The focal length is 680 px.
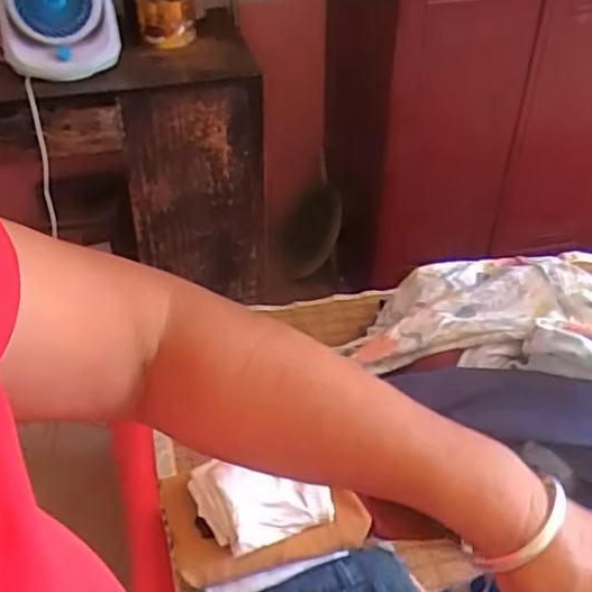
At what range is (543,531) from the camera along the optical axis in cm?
34.8

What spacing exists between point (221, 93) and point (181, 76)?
9.1 cm

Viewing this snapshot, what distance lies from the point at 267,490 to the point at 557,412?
1.385 ft

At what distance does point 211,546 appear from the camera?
911mm

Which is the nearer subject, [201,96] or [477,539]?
[477,539]

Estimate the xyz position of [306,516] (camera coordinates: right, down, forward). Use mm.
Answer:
(13, 294, 924)

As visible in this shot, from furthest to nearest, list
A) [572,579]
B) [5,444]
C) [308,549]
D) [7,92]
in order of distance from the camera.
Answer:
[7,92]
[308,549]
[572,579]
[5,444]

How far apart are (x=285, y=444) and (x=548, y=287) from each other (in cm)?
83.5

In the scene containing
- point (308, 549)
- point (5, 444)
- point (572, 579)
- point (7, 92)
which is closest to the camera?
point (5, 444)

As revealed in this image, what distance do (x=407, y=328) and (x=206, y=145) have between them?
2.071 feet

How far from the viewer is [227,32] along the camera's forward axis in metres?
1.467

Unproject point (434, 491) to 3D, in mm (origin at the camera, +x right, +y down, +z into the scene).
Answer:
(71, 101, 360)

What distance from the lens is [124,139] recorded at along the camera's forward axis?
1.366 meters

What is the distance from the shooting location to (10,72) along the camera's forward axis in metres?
1.313

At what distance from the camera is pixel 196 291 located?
1.248 ft

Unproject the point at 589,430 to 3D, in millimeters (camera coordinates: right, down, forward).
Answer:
(405, 186, 968)

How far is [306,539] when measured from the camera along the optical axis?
36.49 inches

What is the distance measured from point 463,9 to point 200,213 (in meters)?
0.711

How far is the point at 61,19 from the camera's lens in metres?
1.249

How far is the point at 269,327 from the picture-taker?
1.228 feet

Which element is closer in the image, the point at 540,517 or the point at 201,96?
the point at 540,517

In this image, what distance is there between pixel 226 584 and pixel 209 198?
0.856 metres

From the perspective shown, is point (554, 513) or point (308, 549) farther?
point (308, 549)
